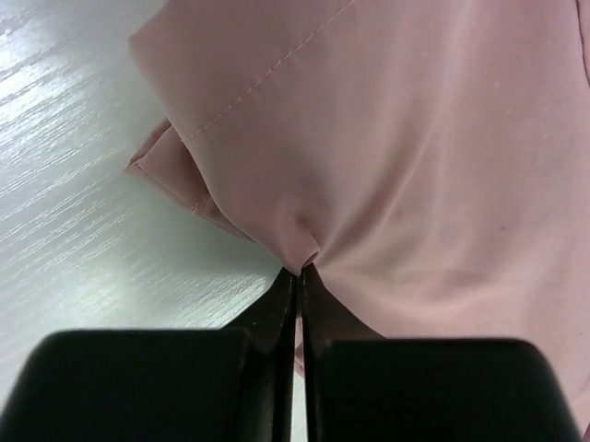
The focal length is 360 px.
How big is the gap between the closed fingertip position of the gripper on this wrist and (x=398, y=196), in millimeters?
54

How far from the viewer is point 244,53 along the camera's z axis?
116 mm

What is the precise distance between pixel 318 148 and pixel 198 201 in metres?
0.05

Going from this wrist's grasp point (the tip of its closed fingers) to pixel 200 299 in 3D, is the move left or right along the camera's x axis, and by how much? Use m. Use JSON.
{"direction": "left", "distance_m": 0.037}

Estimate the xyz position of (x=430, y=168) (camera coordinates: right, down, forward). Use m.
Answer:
(0.058, -0.024, 0.161)

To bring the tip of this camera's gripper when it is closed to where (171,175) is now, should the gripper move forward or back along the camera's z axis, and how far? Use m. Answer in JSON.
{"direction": "back", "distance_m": 0.032}

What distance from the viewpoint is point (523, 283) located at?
21.7cm

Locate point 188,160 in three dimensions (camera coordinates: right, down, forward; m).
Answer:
(-0.037, -0.020, 0.118)

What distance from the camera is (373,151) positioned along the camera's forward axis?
0.14 metres

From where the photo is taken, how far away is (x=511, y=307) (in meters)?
0.22

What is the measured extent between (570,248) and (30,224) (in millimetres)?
280

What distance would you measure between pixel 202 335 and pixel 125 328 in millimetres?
116

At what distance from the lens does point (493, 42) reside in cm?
15.7

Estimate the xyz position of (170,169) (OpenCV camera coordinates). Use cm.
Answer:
(-4.2, -1.7, 11.6)

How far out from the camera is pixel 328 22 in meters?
0.12

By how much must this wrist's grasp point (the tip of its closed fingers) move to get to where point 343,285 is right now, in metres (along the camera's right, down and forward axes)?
(0.021, 0.009, 0.008)

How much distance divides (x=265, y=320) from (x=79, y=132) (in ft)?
0.25

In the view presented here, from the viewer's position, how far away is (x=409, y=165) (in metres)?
0.15

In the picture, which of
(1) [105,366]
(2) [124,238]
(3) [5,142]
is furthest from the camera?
(2) [124,238]

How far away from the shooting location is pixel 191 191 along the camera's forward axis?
0.399 ft

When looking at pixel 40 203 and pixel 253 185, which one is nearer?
pixel 40 203

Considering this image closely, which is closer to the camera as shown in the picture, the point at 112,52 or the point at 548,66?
the point at 112,52

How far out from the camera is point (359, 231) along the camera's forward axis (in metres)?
0.15

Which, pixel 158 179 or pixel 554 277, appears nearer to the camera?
pixel 158 179

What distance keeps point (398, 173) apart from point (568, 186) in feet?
0.41

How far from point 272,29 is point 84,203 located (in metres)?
0.08

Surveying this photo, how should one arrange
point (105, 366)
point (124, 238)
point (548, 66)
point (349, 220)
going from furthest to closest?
point (548, 66), point (349, 220), point (124, 238), point (105, 366)
